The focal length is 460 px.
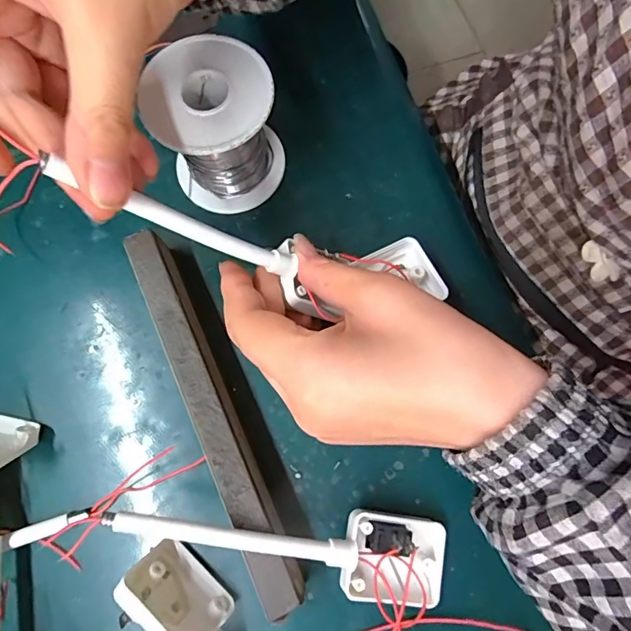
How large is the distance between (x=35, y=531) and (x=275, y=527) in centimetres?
12.5

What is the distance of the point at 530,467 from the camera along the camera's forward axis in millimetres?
166

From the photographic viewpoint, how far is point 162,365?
256mm

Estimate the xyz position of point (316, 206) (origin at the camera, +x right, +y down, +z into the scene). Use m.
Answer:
(0.001, -0.066, 0.277)

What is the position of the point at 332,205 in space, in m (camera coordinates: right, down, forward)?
(0.010, -0.067, 0.277)

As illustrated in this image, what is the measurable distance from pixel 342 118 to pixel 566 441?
0.768 feet

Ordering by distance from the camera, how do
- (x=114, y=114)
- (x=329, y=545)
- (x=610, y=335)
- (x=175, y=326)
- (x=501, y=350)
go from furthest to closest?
(x=610, y=335) > (x=175, y=326) > (x=329, y=545) > (x=501, y=350) > (x=114, y=114)

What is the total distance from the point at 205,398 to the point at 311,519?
0.08m

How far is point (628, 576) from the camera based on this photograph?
148mm

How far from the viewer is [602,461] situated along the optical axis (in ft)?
0.53

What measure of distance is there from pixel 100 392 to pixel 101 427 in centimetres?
1.9

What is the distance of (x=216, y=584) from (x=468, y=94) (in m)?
0.40

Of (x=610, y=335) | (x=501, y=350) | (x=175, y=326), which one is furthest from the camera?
(x=610, y=335)

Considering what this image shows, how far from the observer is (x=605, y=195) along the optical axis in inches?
8.64

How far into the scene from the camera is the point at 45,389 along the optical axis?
0.837 ft

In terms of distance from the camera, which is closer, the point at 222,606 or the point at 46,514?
the point at 222,606

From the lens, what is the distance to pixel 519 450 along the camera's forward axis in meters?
0.17

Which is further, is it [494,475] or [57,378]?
[57,378]

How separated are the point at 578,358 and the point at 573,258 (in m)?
0.08

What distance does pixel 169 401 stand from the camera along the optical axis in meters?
0.25

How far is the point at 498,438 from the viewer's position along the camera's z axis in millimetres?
167

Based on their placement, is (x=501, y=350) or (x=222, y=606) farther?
(x=222, y=606)

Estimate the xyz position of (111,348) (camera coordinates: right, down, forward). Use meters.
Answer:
(-0.116, 0.019, 0.259)
